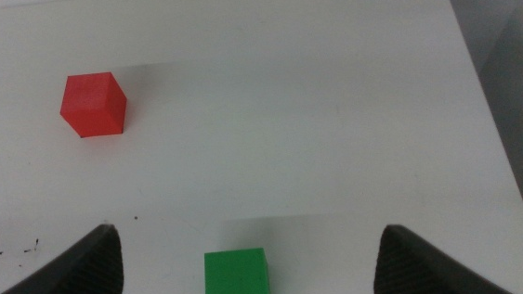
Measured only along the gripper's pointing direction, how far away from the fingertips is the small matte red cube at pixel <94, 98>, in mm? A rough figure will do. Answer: 339
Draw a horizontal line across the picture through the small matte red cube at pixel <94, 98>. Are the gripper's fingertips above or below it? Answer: below
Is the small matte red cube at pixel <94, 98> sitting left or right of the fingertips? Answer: left
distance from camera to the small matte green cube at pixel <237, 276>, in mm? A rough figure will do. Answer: 342
